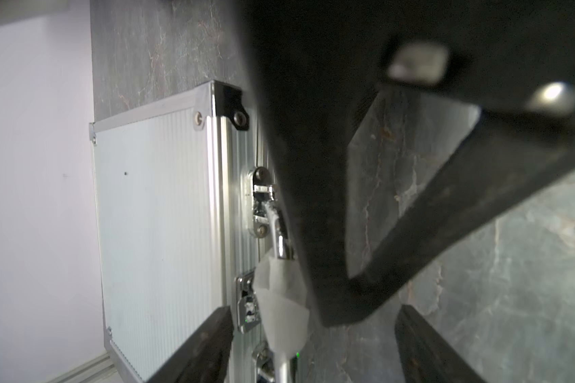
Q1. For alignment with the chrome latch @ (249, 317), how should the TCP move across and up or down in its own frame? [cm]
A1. Go 3.2 centimetres to the left and 2.2 centimetres down.

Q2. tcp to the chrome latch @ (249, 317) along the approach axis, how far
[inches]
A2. Approx. 0.6 inches.

